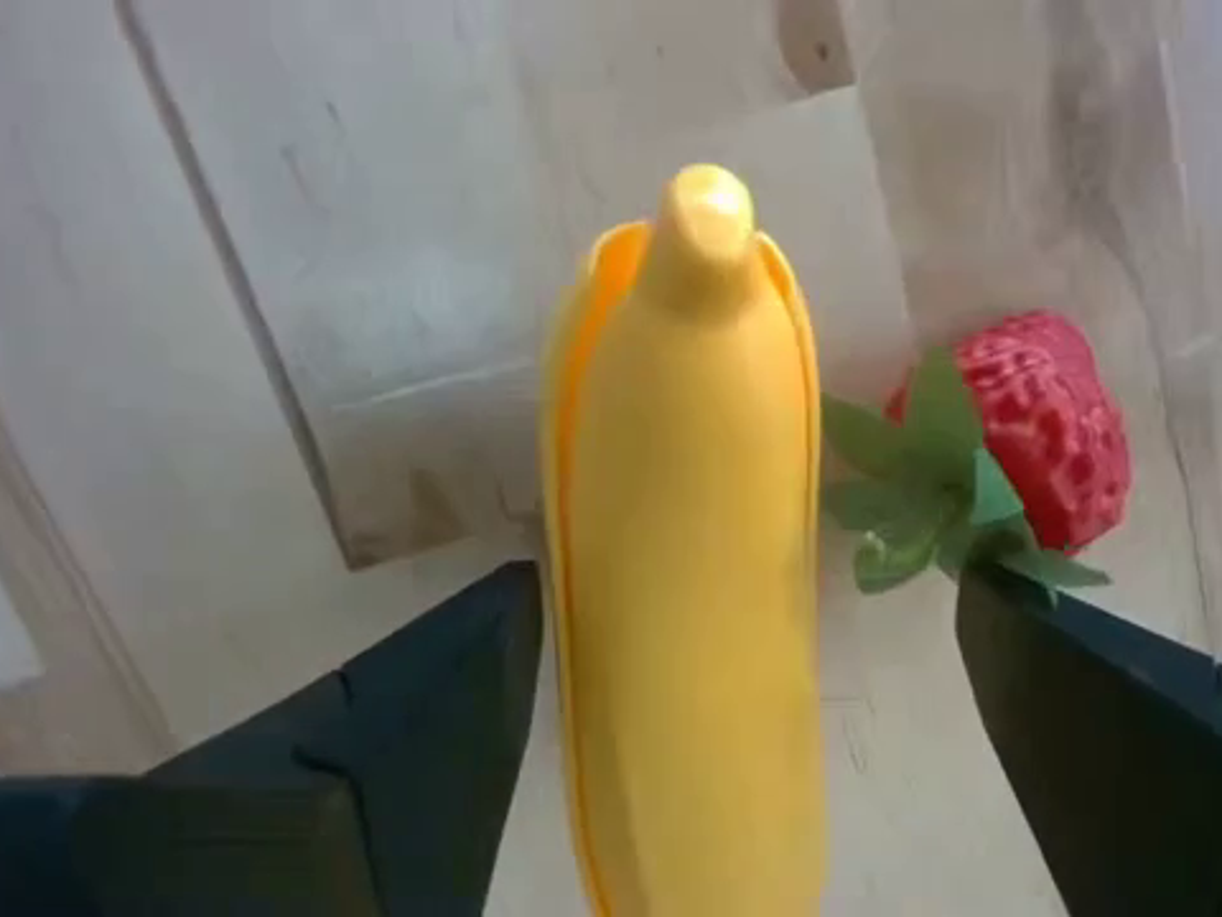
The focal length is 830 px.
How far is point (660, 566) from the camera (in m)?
0.09
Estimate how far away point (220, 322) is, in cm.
10.7
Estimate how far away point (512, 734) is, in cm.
9.0
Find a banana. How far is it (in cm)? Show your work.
Location: (678, 551)
Opposite edges: (549, 543), (819, 538)
Span in pixels = √((819 - 549)² + (543 - 538)²) = 270 px
Physical span ≈ 3.1 cm
Distance = focal length × physical span / span in pixels = 830 × 3.1 / 270 = 9.5 cm
